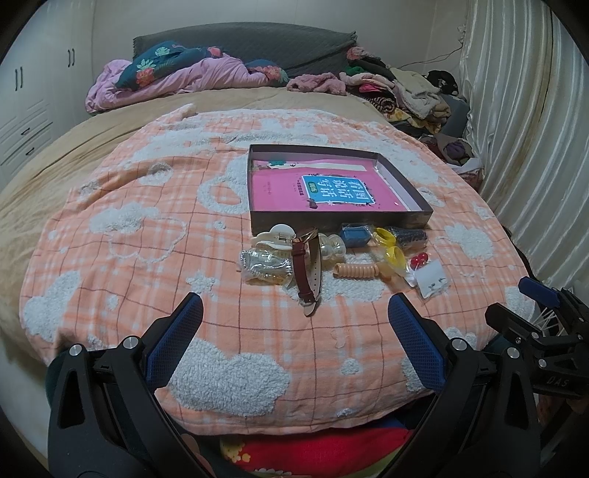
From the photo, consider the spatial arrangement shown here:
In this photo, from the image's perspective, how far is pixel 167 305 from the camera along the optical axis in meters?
0.22

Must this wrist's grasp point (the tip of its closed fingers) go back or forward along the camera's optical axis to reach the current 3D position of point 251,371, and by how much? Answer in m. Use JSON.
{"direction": "forward", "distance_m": 0.062}

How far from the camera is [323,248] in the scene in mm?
275

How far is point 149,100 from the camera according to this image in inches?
42.39

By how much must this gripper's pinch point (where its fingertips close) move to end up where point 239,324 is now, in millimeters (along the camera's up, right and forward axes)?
(-59, -56, 87)

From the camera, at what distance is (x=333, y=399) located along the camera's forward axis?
0.19 m

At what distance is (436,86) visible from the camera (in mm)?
1451

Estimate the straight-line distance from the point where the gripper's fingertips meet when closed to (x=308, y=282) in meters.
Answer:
0.13

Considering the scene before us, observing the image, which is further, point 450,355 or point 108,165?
point 108,165

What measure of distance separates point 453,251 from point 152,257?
46.8 centimetres

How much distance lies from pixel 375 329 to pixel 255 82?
5.207 ft

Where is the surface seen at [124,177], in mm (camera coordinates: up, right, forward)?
(117, -343, 354)

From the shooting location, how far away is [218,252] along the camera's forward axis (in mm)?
274

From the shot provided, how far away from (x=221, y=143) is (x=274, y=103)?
0.57m

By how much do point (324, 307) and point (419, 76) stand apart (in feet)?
7.38

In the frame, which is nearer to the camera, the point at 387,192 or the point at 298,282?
the point at 298,282

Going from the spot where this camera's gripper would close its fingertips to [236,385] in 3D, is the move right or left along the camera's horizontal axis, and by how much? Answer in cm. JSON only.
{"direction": "left", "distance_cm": 5.7}

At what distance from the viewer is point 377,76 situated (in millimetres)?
1363

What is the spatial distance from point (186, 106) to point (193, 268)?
0.74m

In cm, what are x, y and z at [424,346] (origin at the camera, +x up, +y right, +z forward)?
(-4.4, 5.2, 7.1)

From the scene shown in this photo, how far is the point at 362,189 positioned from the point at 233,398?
397 millimetres

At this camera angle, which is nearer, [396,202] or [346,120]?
[396,202]

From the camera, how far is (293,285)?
260 mm

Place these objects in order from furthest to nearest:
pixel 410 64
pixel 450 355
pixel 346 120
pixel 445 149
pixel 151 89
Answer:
pixel 410 64 → pixel 445 149 → pixel 151 89 → pixel 346 120 → pixel 450 355

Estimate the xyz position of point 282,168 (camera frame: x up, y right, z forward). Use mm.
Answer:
(133, -22, 442)

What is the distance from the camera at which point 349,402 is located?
0.19 metres

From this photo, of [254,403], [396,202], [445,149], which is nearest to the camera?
[254,403]
